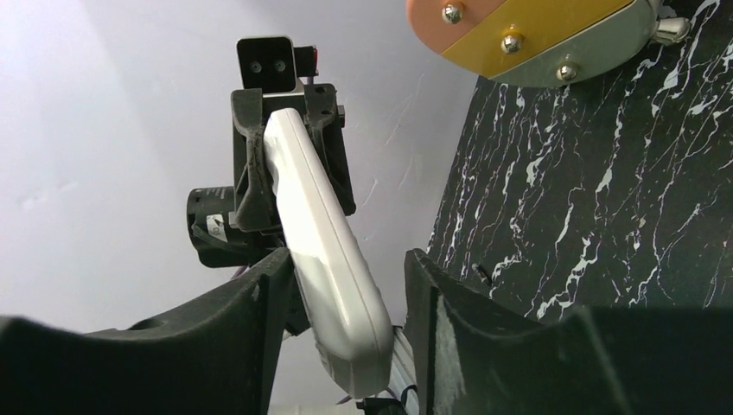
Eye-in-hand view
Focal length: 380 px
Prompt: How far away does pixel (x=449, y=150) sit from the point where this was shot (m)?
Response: Its depth is about 0.785 metres.

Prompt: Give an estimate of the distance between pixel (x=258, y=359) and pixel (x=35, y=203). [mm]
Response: Around 769 millimetres.

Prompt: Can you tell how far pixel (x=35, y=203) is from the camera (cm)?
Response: Depth: 63.8 centimetres.

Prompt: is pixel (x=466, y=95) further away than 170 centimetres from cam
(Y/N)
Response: N

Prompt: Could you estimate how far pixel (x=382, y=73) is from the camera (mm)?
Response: The depth is 737 millimetres.

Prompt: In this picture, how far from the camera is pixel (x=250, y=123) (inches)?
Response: I'd estimate 9.0 inches.

